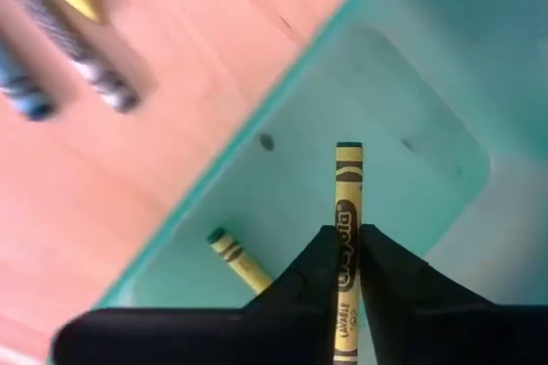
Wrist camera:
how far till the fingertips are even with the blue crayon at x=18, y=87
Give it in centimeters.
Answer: 2.1 centimeters or so.
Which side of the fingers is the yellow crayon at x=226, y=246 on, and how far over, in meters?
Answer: My estimate is 0.051 meters left.
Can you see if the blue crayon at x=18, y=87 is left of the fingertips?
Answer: Yes.
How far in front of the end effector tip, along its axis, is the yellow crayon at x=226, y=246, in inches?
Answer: Approximately 1.2 inches.
